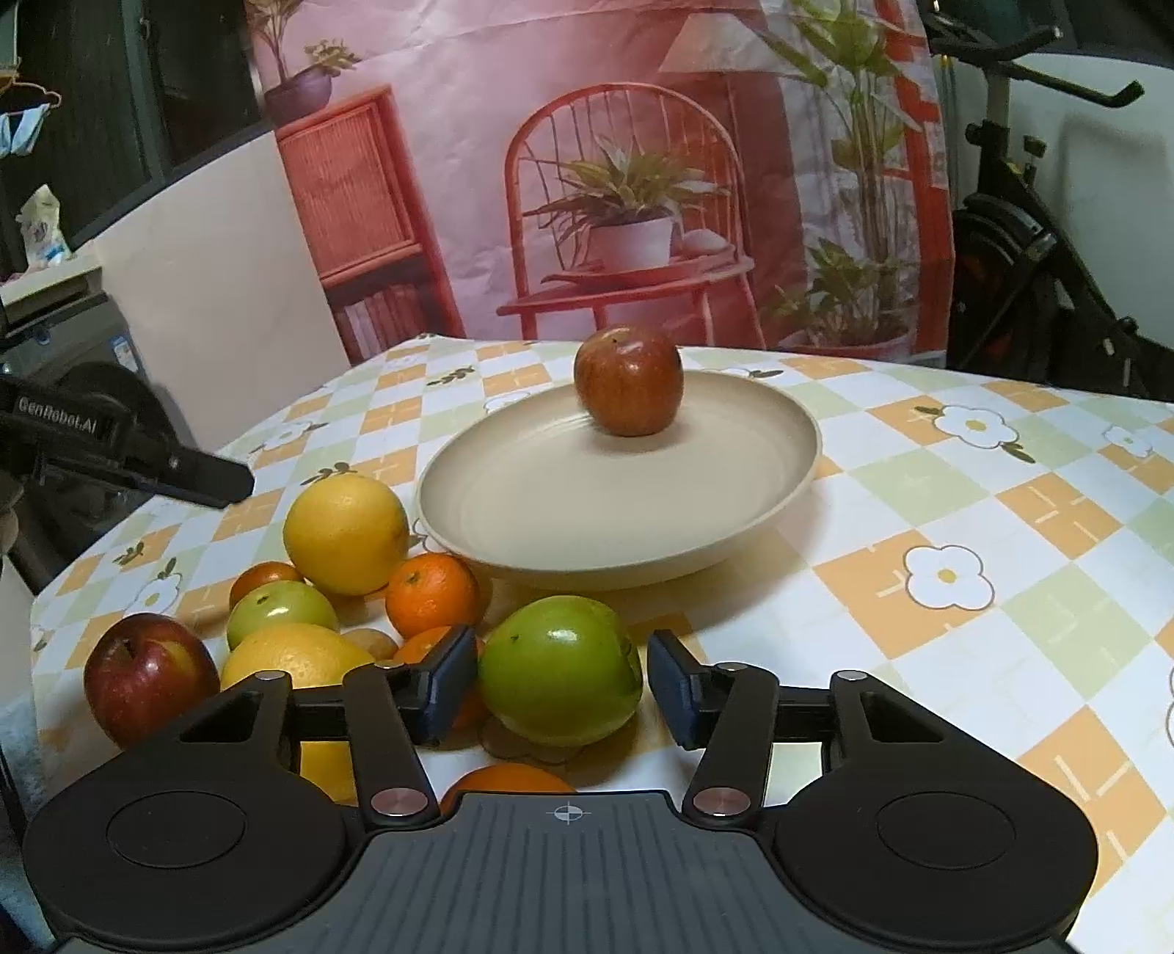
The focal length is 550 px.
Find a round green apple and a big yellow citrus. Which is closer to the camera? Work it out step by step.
Round green apple: at (560, 667), depth ≈ 12.7 cm
Big yellow citrus: at (344, 534), depth ≈ 22.2 cm
Compare the depths: 12.7 < 22.2
Closer: round green apple
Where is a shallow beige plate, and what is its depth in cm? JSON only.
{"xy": [552, 501], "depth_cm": 27.8}
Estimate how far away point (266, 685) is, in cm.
8.3
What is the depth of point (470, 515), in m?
0.276
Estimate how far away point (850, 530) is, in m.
0.213
